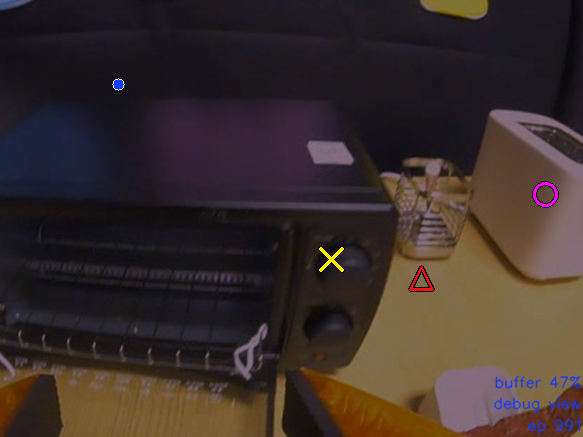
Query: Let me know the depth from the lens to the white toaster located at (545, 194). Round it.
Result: approximately 18 inches
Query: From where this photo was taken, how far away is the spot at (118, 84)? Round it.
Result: approximately 28 inches
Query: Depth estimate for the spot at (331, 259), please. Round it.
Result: approximately 11 inches
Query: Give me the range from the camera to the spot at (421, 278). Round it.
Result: approximately 20 inches
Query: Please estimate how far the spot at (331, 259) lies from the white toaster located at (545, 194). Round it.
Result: approximately 13 inches
